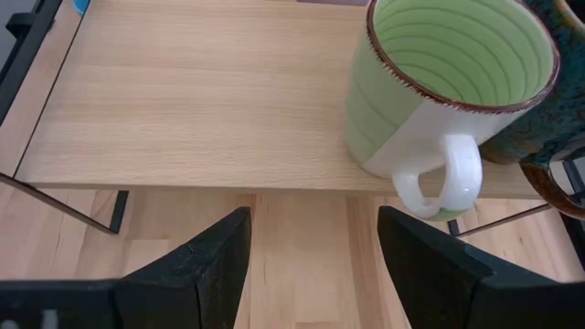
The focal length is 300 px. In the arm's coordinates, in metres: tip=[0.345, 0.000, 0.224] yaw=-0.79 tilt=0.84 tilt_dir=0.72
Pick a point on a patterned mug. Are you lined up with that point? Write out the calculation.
Patterned mug: pixel (541, 140)
Spot straight below the gripper: (286, 284)
Offset right in the image ~ 0.140 m
Offset up in the image ~ 0.059 m
Image right, in the arm's axes = (cos(yaw), sin(yaw)) = (cos(-0.79), sin(-0.79)) = (0.704, -0.710)
Image up, in the arm's axes = (-sin(yaw), cos(yaw)) = (0.710, 0.704)
Move = offset right * image right + offset up * image up = 0.140 * (0.704, -0.710) + 0.059 * (0.710, 0.704) = (0.140, -0.058) m
New position = tip + move = (0.345, 0.000) + (0.140, -0.058) = (0.485, -0.058) m
Distance to move = sqrt(0.140**2 + (-0.058)**2) = 0.152 m
Lined up (within 0.02 m)? 0.152 >= 0.02, so no
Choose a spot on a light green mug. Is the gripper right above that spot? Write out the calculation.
Light green mug: pixel (455, 69)
Spot straight below the gripper: (286, 284)
Offset right in the image ~ 0.091 m
Offset up in the image ~ 0.101 m
Image right, in the arm's axes = (cos(yaw), sin(yaw)) = (cos(-0.79), sin(-0.79)) = (0.704, -0.710)
Image up, in the arm's axes = (-sin(yaw), cos(yaw)) = (0.710, 0.704)
Move = offset right * image right + offset up * image up = 0.091 * (0.704, -0.710) + 0.101 * (0.710, 0.704) = (0.136, 0.006) m
New position = tip + move = (0.345, 0.000) + (0.136, 0.006) = (0.481, 0.006) m
Distance to move = sqrt(0.136**2 + 0.006**2) = 0.136 m
Lined up (within 0.02 m)? 0.136 >= 0.02, so no
